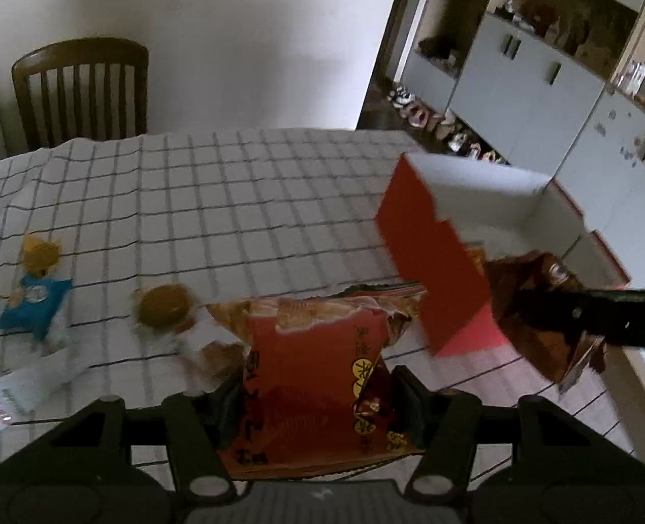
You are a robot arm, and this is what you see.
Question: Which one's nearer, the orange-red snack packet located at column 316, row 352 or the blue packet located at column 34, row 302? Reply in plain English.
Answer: Of the blue packet located at column 34, row 302 and the orange-red snack packet located at column 316, row 352, the one nearer the lens is the orange-red snack packet.

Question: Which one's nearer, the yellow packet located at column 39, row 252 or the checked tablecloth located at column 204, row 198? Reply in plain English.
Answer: Of the checked tablecloth located at column 204, row 198 and the yellow packet located at column 39, row 252, the one nearer the lens is the yellow packet.

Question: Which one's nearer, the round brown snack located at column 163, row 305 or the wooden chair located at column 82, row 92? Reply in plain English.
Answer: Of the wooden chair located at column 82, row 92 and the round brown snack located at column 163, row 305, the one nearer the lens is the round brown snack.

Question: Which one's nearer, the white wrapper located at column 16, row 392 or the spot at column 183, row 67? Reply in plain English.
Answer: Of the spot at column 183, row 67 and the white wrapper located at column 16, row 392, the one nearer the lens is the white wrapper located at column 16, row 392.

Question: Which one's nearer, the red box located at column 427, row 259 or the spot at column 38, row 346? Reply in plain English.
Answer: Of the spot at column 38, row 346 and the red box located at column 427, row 259, the one nearer the lens is the spot at column 38, row 346.

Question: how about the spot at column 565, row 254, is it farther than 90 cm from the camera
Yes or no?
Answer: No.

